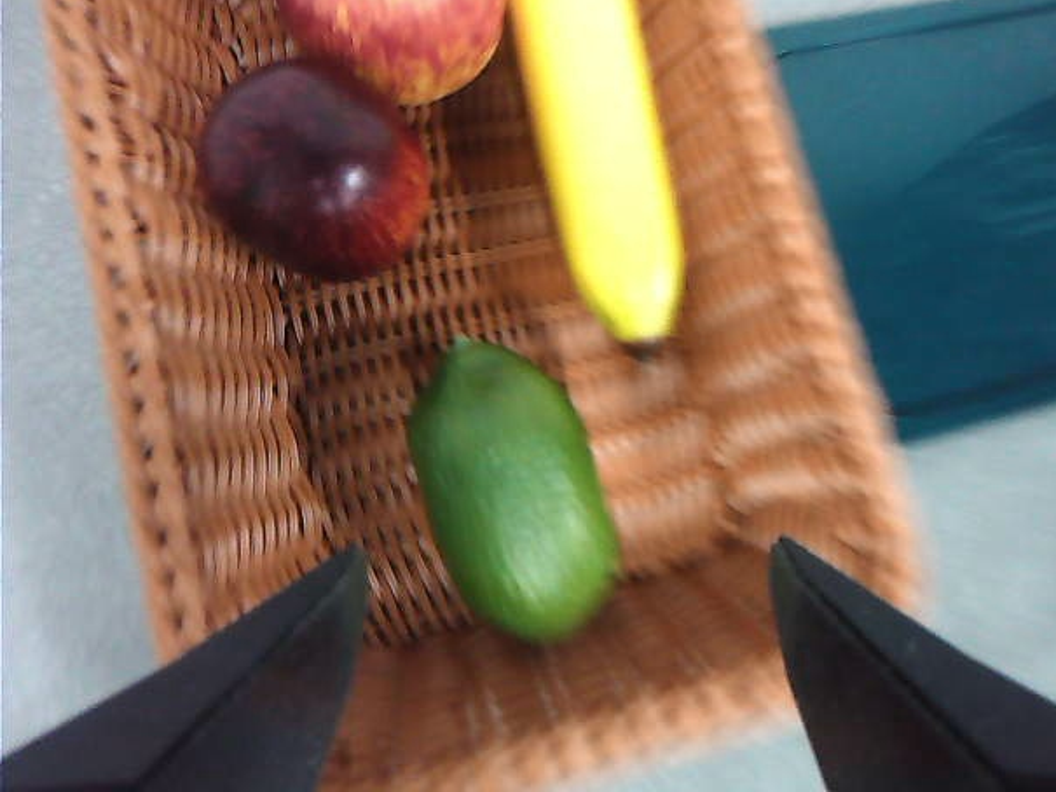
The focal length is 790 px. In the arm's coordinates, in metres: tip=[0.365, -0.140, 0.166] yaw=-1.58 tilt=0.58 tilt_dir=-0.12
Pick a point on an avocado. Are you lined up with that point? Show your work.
Avocado: at (514, 489)
Where the gripper would land: (552, 558)
Error right in the image ~ -0.010 m
Error up in the image ~ 0.017 m
Image right, in the arm's axes = (cos(yaw), sin(yaw)) = (cos(-1.58), sin(-1.58)) = (-0.009, -1.000)
Image up, in the arm's axes = (-sin(yaw), cos(yaw)) = (1.000, -0.009)
Move = error right * image right + error up * image up = -0.010 * (-0.009, -1.000) + 0.017 * (1.000, -0.009) = (0.017, 0.010) m
Target = tip + move = (0.365, -0.140) + (0.017, 0.010) = (0.382, -0.130) m
Length of the move = sqrt(0.017**2 + 0.010**2) = 0.01972 m
Lined up (within 0.02 m)? 0.01972 < 0.02, so yes
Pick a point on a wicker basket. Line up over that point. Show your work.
Wicker basket: at (138, 389)
Where the gripper would land: (552, 558)
Error right in the image ~ -0.106 m
Error up in the image ~ 0.042 m
Image right, in the arm's axes = (cos(yaw), sin(yaw)) = (cos(-1.58), sin(-1.58)) = (-0.009, -1.000)
Image up, in the arm's axes = (-sin(yaw), cos(yaw)) = (1.000, -0.009)
Move = error right * image right + error up * image up = -0.106 * (-0.009, -1.000) + 0.042 * (1.000, -0.009) = (0.043, 0.106) m
Target = tip + move = (0.365, -0.140) + (0.043, 0.106) = (0.408, -0.034) m
Length of the move = sqrt(0.043**2 + 0.106**2) = 0.114 m
Lined up before moving (within 0.02 m)? 0.114 >= 0.02, so no
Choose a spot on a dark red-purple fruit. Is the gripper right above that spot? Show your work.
Dark red-purple fruit: at (313, 168)
Where the gripper would land: (552, 558)
Error right in the image ~ -0.065 m
Error up in the image ~ 0.102 m
Image right, in the arm's axes = (cos(yaw), sin(yaw)) = (cos(-1.58), sin(-1.58)) = (-0.009, -1.000)
Image up, in the arm's axes = (-sin(yaw), cos(yaw)) = (1.000, -0.009)
Move = error right * image right + error up * image up = -0.065 * (-0.009, -1.000) + 0.102 * (1.000, -0.009) = (0.103, 0.064) m
Target = tip + move = (0.365, -0.140) + (0.103, 0.064) = (0.468, -0.076) m
Length of the move = sqrt(0.103**2 + 0.064**2) = 0.121 m
Lined up (within 0.02 m)? 0.121 >= 0.02, so no
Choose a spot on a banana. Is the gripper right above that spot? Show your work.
Banana: at (599, 149)
Where the gripper would land: (552, 558)
Error right in the image ~ 0.015 m
Error up in the image ~ 0.122 m
Image right, in the arm's axes = (cos(yaw), sin(yaw)) = (cos(-1.58), sin(-1.58)) = (-0.009, -1.000)
Image up, in the arm's axes = (-sin(yaw), cos(yaw)) = (1.000, -0.009)
Move = error right * image right + error up * image up = 0.015 * (-0.009, -1.000) + 0.122 * (1.000, -0.009) = (0.122, -0.016) m
Target = tip + move = (0.365, -0.140) + (0.122, -0.016) = (0.487, -0.156) m
Length of the move = sqrt(0.122**2 + (-0.016)**2) = 0.123 m
Lined up (within 0.02 m)? 0.123 >= 0.02, so no
